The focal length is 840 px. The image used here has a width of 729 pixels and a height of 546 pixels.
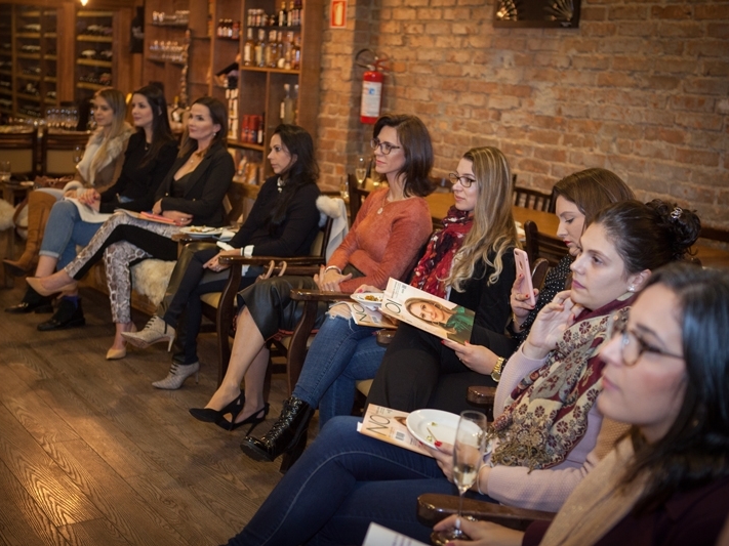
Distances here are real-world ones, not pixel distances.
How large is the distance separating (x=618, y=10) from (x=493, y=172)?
7.10ft

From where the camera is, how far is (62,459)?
3080 mm

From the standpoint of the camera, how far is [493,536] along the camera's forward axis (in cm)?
168

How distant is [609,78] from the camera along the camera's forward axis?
4609 millimetres

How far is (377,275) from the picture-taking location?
10.8 feet

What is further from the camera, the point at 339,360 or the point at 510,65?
the point at 510,65

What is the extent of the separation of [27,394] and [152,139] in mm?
1850

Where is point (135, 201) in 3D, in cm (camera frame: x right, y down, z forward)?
(-132, -41, 483)

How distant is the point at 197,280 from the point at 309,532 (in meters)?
2.07

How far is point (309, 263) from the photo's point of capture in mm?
3827

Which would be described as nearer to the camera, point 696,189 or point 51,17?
point 696,189

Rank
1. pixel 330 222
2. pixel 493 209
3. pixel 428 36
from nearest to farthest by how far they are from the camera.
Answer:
pixel 493 209 → pixel 330 222 → pixel 428 36

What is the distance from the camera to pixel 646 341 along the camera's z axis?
52.0 inches

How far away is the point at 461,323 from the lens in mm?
2670

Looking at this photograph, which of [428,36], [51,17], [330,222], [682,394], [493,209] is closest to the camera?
[682,394]

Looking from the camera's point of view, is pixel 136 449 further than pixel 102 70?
No

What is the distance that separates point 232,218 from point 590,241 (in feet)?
9.42

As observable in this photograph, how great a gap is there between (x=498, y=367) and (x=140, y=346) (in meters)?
2.01

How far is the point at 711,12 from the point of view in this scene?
4.13m

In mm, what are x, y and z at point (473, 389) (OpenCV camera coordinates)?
(305, 329, 2365)

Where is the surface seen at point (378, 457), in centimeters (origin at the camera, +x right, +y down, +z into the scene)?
(4, 46, 208)

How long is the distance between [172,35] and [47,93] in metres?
2.20

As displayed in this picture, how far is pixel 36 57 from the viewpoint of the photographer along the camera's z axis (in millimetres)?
9620
